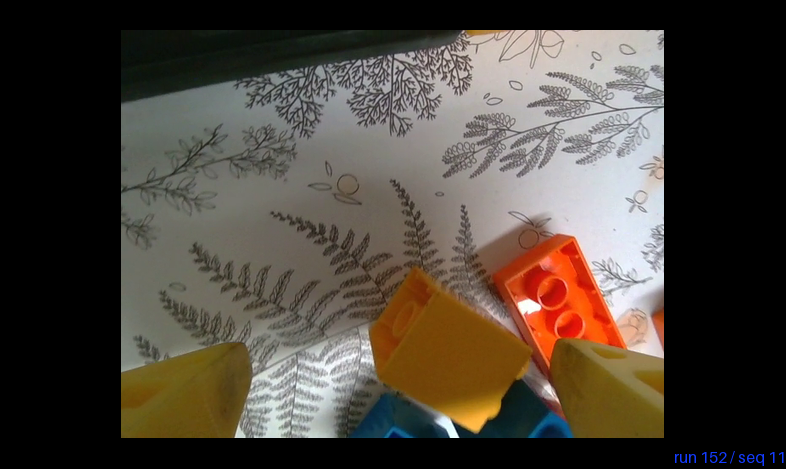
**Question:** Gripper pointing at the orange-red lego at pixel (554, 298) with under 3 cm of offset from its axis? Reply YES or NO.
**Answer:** NO.

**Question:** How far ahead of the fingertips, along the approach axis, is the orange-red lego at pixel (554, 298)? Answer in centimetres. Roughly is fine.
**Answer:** 3 cm.

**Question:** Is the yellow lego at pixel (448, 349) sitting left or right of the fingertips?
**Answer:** Pretty sure it's right.

